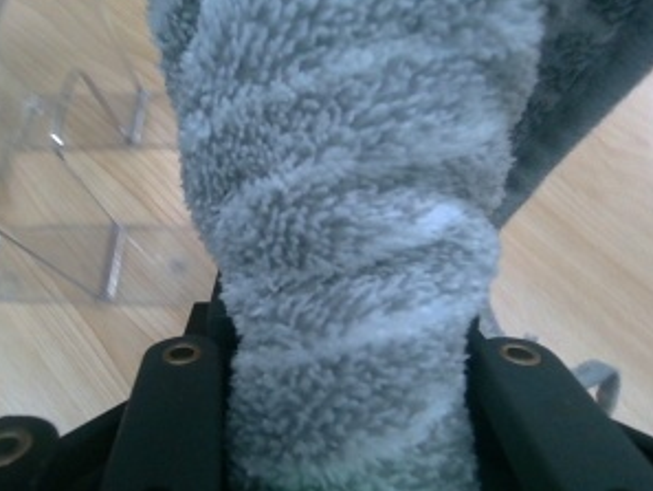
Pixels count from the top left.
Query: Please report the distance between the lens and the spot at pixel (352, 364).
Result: 0.064 meters
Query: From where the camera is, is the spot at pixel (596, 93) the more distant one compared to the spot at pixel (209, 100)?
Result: Yes
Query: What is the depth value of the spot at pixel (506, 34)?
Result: 0.065 meters
